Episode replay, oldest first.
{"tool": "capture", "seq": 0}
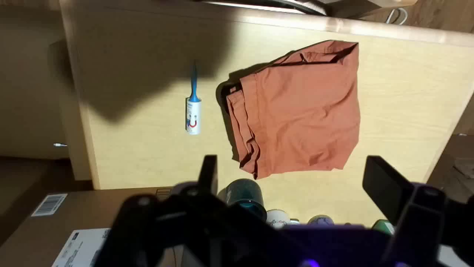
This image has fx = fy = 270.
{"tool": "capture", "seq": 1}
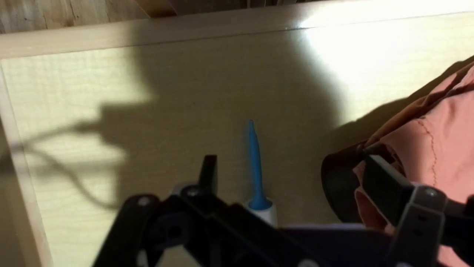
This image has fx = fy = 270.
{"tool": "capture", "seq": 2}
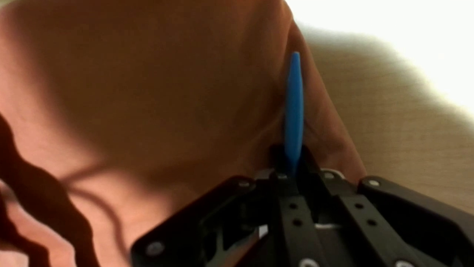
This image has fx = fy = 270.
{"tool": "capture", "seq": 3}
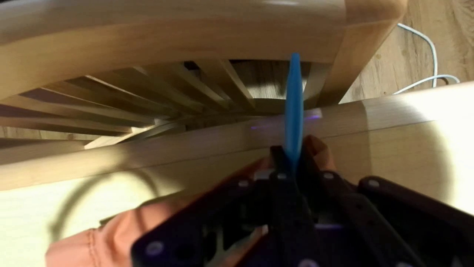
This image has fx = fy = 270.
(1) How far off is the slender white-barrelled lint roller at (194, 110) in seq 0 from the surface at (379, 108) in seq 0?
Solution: 0.435 m
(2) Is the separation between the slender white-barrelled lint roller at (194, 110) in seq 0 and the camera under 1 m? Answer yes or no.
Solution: yes
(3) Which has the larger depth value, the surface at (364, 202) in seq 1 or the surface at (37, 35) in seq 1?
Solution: the surface at (37, 35) in seq 1
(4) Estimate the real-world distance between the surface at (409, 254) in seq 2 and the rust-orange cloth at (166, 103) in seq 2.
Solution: 0.133 m
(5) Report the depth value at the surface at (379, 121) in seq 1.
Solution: 0.272 m
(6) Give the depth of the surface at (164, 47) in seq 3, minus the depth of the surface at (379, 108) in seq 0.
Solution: -0.464 m
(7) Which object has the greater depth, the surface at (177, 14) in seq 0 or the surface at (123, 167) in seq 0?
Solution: the surface at (123, 167) in seq 0
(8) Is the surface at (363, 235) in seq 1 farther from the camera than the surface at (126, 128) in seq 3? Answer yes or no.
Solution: no
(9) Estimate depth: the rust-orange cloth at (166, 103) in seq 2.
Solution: 0.159 m
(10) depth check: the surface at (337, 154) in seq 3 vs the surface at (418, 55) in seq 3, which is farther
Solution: the surface at (418, 55) in seq 3
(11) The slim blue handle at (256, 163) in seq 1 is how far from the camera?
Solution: 0.279 m
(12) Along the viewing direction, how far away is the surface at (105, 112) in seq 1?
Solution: 0.274 m
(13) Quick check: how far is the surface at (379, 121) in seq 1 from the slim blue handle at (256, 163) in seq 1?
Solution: 0.130 m
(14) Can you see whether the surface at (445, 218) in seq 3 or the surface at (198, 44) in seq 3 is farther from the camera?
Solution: the surface at (198, 44) in seq 3
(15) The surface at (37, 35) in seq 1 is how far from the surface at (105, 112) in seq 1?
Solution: 0.092 m
